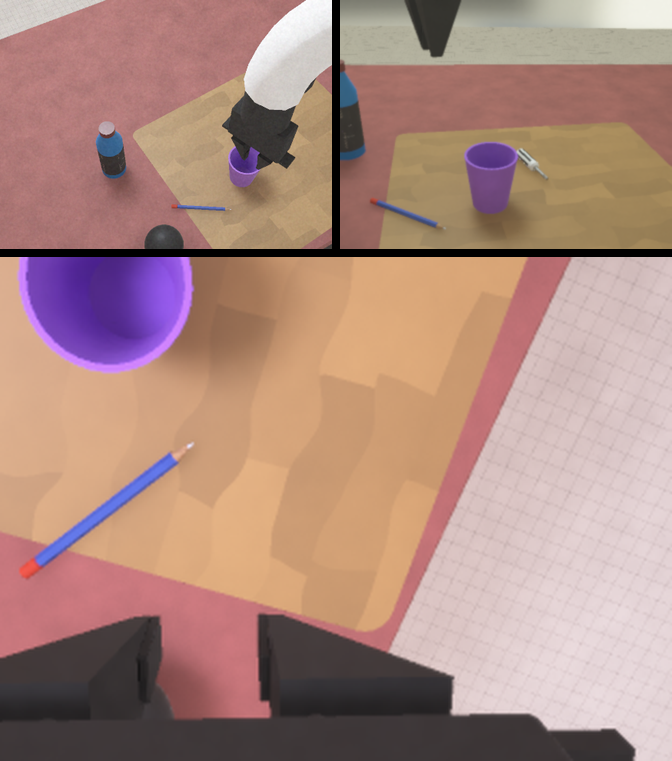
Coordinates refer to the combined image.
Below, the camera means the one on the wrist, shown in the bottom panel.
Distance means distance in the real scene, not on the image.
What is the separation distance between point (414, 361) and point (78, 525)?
200 millimetres

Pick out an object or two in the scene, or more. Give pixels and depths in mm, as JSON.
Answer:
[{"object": "cup", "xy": [106, 279], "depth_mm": 346}, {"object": "pencil", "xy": [104, 512], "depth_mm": 369}]

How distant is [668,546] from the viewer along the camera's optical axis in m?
1.252

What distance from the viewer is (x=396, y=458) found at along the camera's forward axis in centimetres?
39.1

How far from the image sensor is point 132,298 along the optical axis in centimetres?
34.9

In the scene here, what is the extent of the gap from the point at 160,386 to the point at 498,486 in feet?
2.940

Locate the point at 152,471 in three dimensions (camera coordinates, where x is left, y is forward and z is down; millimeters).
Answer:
(98, 367, -20)

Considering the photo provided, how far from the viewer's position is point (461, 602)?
48.30 inches

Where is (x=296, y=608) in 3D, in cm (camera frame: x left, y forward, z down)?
(2.3, 40.4, 5.8)

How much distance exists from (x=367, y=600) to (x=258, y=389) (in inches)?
5.31

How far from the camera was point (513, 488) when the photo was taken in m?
1.191

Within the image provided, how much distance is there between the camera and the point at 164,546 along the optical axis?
0.385 meters

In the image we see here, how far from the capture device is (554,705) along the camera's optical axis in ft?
4.256

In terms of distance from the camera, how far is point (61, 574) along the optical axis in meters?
0.380
